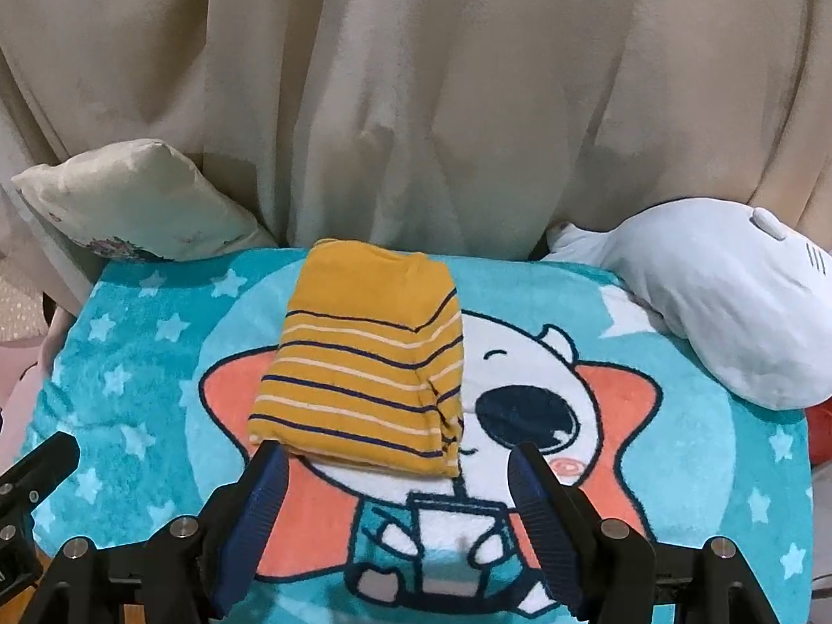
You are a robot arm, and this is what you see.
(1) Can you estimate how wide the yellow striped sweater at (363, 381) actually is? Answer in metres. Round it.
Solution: 0.19 metres
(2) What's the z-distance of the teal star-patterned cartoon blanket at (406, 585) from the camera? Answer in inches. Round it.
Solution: 13 inches
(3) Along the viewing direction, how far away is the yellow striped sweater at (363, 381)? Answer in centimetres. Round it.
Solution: 38 centimetres
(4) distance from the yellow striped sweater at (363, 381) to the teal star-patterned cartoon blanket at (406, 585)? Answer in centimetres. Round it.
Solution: 20 centimetres
